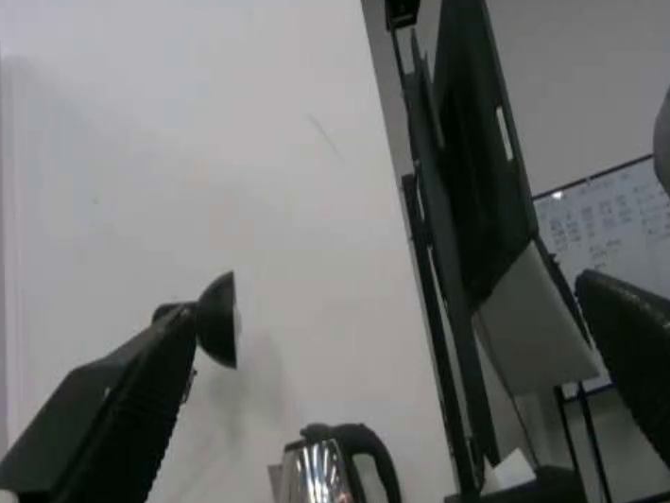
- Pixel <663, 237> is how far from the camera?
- Pixel <663, 237> sits about 264.1 centimetres away.
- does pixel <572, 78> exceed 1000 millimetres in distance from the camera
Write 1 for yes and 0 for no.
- 1
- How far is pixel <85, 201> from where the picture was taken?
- I'd estimate 103.0 centimetres.
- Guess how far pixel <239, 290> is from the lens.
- The camera is 93.4 centimetres from pixel <239, 290>.
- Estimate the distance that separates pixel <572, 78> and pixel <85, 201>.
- Estimated: 332.1 centimetres.
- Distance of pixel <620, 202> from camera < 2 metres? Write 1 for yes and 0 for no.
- 0
